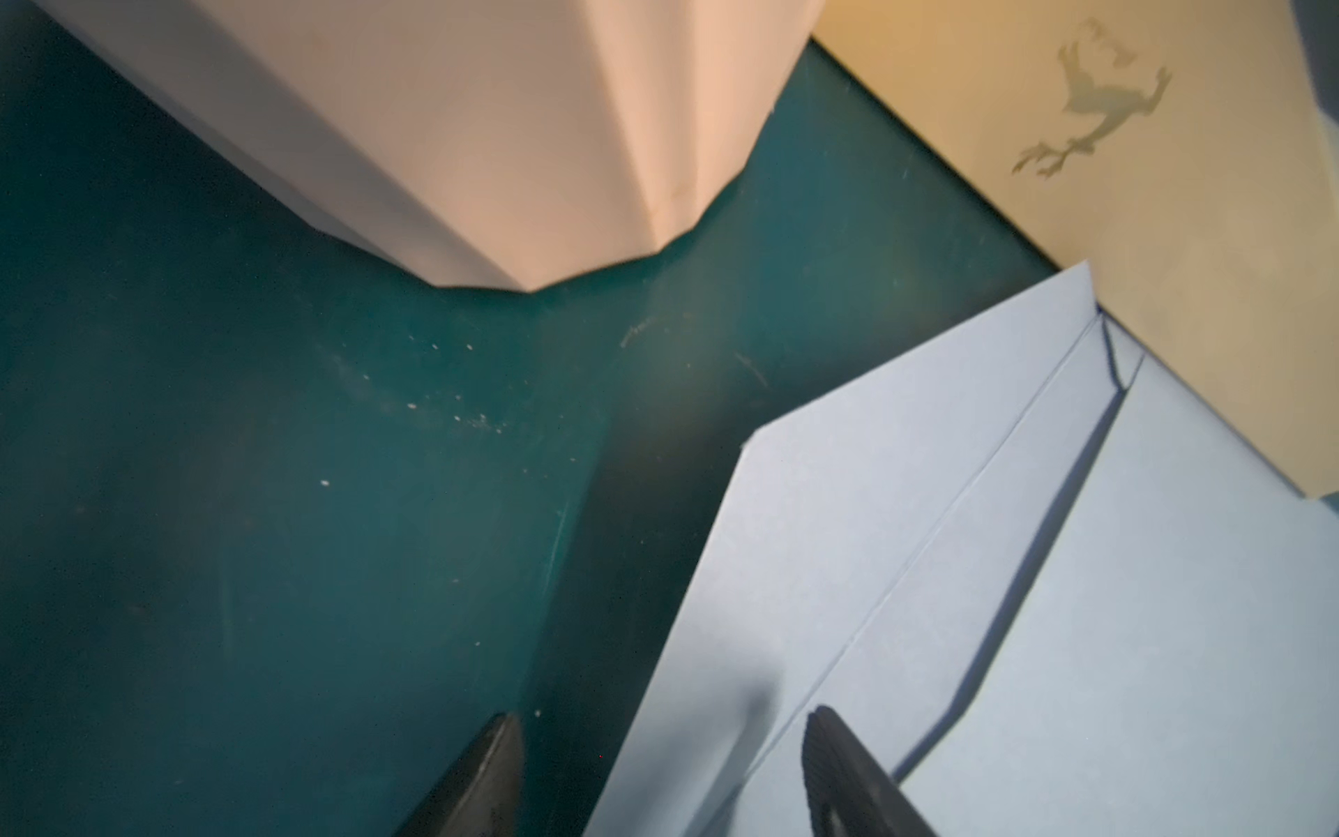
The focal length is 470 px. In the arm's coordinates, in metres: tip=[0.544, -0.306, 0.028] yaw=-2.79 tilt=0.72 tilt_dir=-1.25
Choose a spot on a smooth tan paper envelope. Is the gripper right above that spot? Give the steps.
Smooth tan paper envelope: pixel (1127, 120)
Going straight down, the gripper lands at: (662, 714)
Error right in the picture: about 0.124 m
Error up in the picture: about 0.135 m
Picture right, in the arm's axes = (cos(yaw), sin(yaw)) = (cos(-2.79), sin(-2.79)) = (-0.939, -0.344)
Picture up, in the arm's axes = (-sin(yaw), cos(yaw)) = (0.344, -0.939)
Move = error right * picture right + error up * picture up = 0.124 * (-0.939, -0.344) + 0.135 * (0.344, -0.939) = (-0.070, -0.169) m
New position = tip + move = (0.544, -0.306) + (-0.070, -0.169) = (0.474, -0.475) m
Distance to move = sqrt((-0.070)^2 + (-0.169)^2) = 0.183 m
Lined up (within 0.02 m)? 0.183 >= 0.02, so no
